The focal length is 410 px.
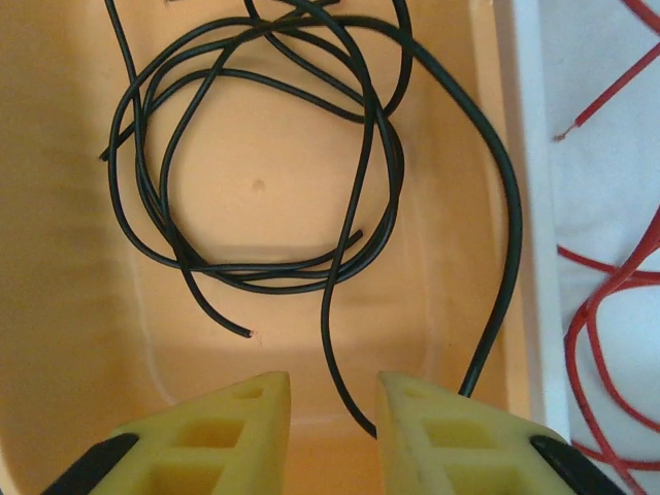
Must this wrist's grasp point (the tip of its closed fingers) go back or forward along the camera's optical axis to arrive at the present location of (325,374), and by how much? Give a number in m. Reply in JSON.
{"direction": "forward", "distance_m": 0.080}

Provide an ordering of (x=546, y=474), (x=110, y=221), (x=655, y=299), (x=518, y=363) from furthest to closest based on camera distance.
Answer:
(x=110, y=221) > (x=655, y=299) > (x=518, y=363) > (x=546, y=474)

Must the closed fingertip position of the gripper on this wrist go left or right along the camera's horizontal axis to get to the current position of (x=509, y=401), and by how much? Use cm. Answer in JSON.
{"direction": "right", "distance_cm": 4.6}

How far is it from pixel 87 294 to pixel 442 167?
149 millimetres

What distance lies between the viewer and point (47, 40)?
15.4 cm

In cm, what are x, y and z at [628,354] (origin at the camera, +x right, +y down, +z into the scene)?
(11.8, 4.2, 15.7)

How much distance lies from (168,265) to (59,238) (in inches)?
1.61

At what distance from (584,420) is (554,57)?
142mm

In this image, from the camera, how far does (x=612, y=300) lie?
0.512ft

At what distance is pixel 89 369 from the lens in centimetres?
16.0

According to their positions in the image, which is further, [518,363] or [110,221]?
[110,221]

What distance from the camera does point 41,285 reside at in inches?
5.69

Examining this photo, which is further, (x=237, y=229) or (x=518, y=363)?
(x=237, y=229)

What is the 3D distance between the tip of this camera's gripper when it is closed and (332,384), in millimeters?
84

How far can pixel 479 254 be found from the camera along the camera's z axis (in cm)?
12.1

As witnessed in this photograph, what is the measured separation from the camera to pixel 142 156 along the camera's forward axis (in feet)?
0.562

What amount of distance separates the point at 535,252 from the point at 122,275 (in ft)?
0.536

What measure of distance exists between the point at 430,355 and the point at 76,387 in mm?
138

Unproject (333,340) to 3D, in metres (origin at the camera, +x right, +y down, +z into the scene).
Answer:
(0.002, 0.040, 0.172)

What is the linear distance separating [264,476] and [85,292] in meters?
0.132

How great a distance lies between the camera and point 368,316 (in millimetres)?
169

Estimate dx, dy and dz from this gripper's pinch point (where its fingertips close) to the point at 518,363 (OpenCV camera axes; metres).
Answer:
(0.048, -0.004, 0.010)

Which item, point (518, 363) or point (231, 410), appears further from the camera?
point (518, 363)

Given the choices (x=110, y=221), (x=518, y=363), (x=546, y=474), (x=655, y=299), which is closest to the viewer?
(x=546, y=474)

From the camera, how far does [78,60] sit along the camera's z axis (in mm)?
166

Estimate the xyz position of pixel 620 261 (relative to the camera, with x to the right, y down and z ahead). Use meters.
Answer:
(0.112, 0.005, 0.154)

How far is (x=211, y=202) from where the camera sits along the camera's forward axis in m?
0.175
